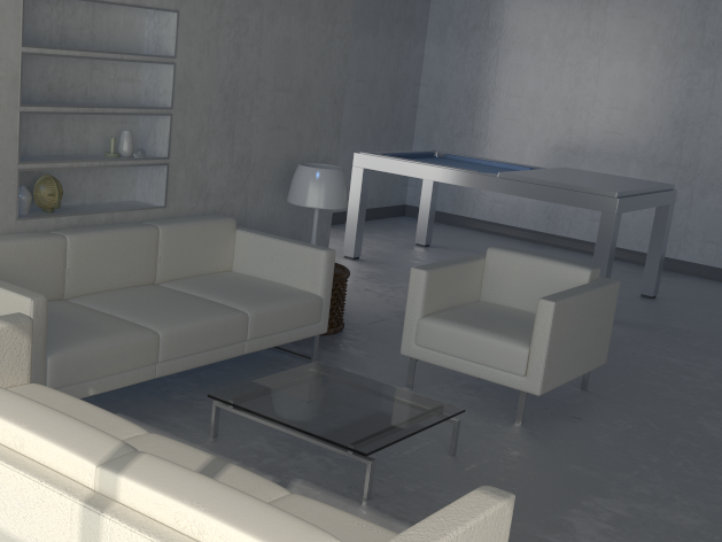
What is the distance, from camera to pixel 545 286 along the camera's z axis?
5147 mm

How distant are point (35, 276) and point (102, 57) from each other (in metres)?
1.09

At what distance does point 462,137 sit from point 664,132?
1944mm

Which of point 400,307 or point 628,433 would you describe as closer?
point 628,433

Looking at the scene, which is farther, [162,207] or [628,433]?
[162,207]

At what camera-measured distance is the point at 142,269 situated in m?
4.86

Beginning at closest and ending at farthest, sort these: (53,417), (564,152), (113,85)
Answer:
(53,417)
(113,85)
(564,152)

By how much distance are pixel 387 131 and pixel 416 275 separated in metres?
5.13

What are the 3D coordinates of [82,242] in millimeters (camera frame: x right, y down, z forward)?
(-1251, -126, 4516)

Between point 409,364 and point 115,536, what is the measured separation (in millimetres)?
3017

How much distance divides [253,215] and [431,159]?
9.07 feet

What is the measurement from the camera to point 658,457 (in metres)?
4.45

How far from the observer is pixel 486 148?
32.2 ft

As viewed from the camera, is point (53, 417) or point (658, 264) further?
point (658, 264)

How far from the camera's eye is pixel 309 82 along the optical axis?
6.02m

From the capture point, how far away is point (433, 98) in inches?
397

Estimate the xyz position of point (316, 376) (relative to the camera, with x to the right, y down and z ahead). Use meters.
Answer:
(-0.19, 0.46, 4.40)

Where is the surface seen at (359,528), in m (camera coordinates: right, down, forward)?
(0.00, 0.66, 2.61)

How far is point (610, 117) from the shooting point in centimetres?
912

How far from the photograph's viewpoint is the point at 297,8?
579cm

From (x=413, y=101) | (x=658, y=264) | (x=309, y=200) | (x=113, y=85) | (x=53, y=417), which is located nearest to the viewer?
(x=53, y=417)

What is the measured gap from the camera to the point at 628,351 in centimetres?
614

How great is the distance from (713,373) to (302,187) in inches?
101
